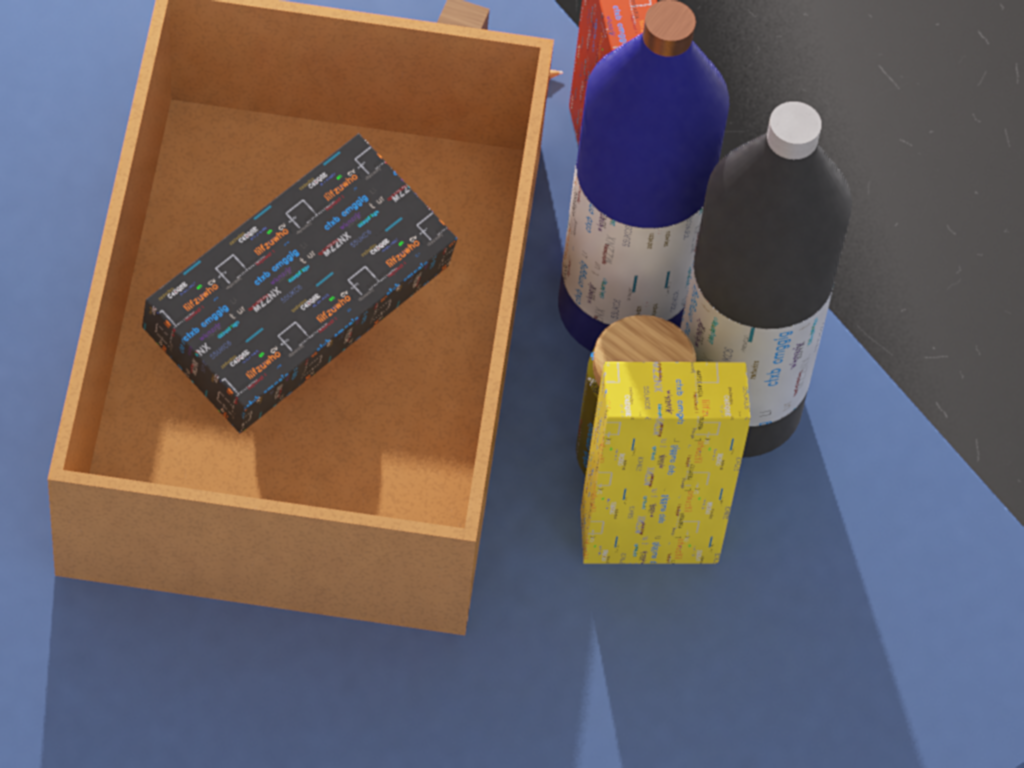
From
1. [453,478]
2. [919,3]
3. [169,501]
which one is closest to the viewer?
[169,501]

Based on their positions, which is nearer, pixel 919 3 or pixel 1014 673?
pixel 1014 673

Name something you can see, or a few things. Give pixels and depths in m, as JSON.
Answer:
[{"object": "bottle", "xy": [641, 177], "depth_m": 2.368}]

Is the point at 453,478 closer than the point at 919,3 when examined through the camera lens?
Yes

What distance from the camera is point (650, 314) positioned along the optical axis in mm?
2500

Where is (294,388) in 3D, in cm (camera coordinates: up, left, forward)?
(-0.3, 13.6, 243.1)

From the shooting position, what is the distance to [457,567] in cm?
235.8

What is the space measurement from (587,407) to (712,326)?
9.8 centimetres

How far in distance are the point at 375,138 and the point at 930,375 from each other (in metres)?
1.092

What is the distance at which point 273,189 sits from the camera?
2.595 m

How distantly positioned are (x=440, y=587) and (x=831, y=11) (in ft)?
5.079

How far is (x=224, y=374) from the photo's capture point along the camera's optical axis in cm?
238.2

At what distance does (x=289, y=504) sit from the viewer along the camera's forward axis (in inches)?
91.88

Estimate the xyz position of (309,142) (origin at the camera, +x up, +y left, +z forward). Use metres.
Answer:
(0.163, 0.137, 2.617)

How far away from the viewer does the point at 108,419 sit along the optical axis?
8.179 feet

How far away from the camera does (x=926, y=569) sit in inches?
97.50

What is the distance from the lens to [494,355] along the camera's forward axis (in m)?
2.399

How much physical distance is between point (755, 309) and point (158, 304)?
0.367m
